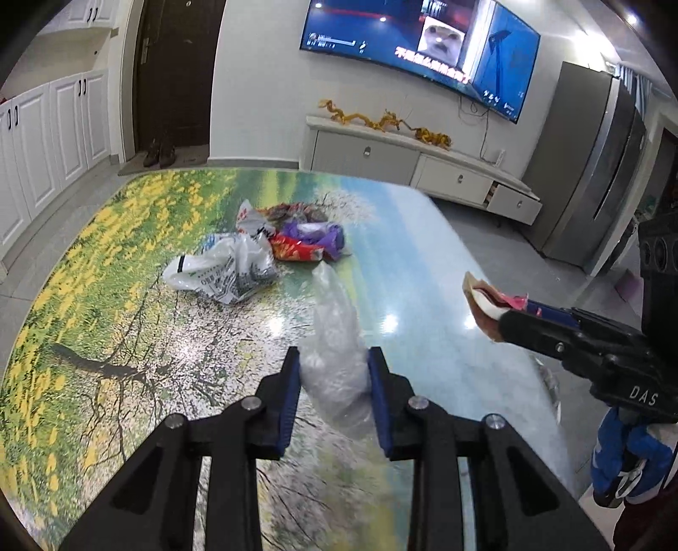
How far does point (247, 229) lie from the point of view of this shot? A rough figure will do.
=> That's 0.26 meters.
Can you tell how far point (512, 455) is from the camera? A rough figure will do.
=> The depth is 0.05 meters.
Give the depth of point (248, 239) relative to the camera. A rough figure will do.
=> 0.21 meters or so.
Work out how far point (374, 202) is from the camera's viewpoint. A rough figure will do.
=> Somewhere near 0.40 meters.
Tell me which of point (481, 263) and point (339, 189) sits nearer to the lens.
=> Looks like point (339, 189).
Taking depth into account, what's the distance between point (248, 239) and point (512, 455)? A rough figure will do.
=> ~0.22 meters
